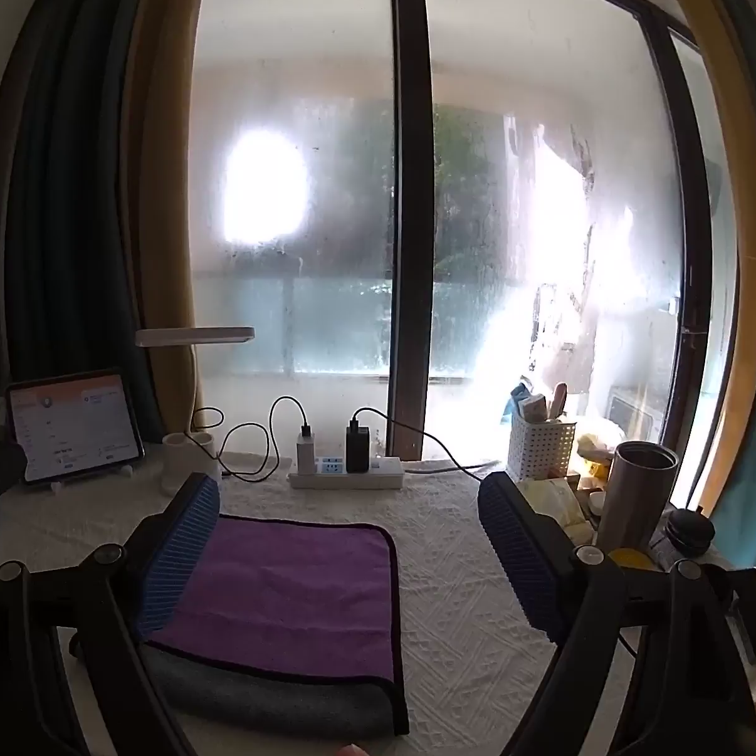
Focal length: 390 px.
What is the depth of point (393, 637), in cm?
31.1
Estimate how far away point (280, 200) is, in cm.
73.9
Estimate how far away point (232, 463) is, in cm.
67.7
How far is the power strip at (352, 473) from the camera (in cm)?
63.9
